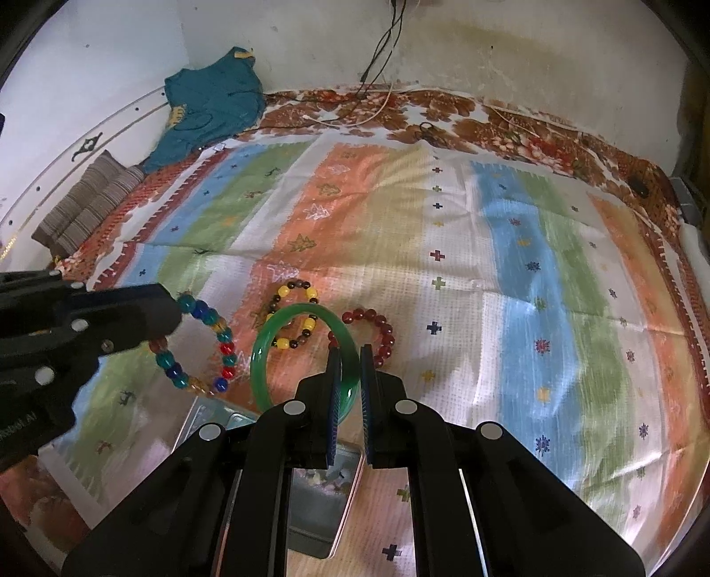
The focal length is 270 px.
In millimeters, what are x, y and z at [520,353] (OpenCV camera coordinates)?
(185, 70, 258)

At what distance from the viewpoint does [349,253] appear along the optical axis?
0.351 meters

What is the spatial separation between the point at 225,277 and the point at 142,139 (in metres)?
0.889

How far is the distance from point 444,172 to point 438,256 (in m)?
0.229

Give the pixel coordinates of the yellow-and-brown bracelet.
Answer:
[294,318]

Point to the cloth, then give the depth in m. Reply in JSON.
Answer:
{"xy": [443, 248], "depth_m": 0.355}

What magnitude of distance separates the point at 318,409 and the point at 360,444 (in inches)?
6.82

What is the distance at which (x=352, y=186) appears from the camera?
18.05 inches

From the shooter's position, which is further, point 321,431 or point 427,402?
point 427,402

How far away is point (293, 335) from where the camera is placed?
0.968 feet

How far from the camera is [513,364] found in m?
0.252

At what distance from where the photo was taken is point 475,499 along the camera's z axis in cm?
5.2

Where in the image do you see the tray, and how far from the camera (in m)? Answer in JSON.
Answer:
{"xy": [320, 501], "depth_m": 0.183}

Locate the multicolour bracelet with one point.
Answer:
(199, 350)

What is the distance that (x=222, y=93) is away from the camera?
0.695 m

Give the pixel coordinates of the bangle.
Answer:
(284,355)

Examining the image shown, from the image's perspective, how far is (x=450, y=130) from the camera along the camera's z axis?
60.9 centimetres

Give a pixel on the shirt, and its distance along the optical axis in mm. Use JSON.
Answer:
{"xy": [208, 102], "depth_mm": 677}

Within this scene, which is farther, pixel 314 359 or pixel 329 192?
pixel 329 192

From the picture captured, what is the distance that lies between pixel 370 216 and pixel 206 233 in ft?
0.894

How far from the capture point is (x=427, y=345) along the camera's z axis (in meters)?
0.276

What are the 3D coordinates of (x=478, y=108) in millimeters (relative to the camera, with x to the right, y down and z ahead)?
(380, -556, 636)

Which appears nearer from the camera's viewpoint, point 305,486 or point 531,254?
point 305,486
